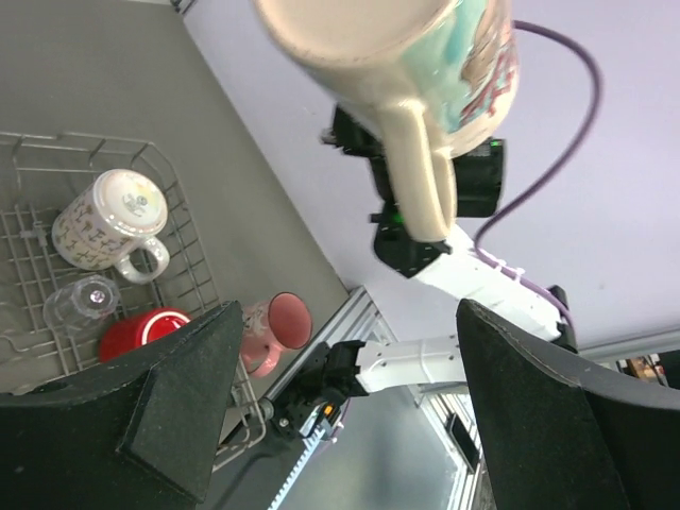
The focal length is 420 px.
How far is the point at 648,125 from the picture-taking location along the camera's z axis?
2.072 ft

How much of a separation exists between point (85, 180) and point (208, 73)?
0.390 metres

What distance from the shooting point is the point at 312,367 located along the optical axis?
2.488 ft

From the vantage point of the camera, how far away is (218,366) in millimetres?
121

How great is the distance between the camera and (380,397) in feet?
2.931

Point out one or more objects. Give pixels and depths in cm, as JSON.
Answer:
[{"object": "pink cup", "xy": [278, 328], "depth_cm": 62.0}]

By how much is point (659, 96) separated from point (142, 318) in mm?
778

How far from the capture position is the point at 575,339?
46.7 centimetres

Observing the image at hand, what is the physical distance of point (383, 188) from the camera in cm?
38.8

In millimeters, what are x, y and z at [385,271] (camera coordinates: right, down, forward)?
(90, 36, 949)

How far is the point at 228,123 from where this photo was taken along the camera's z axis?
2.746 ft

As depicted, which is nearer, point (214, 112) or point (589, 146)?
point (589, 146)

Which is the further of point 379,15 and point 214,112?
point 214,112

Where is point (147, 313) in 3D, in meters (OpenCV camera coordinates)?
(-0.229, 0.067, 0.478)

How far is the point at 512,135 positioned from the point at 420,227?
1.988 ft

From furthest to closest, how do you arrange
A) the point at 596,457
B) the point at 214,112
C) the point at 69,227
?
the point at 214,112
the point at 69,227
the point at 596,457

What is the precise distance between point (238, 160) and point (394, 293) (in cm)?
45.1

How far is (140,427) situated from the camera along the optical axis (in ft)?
0.255
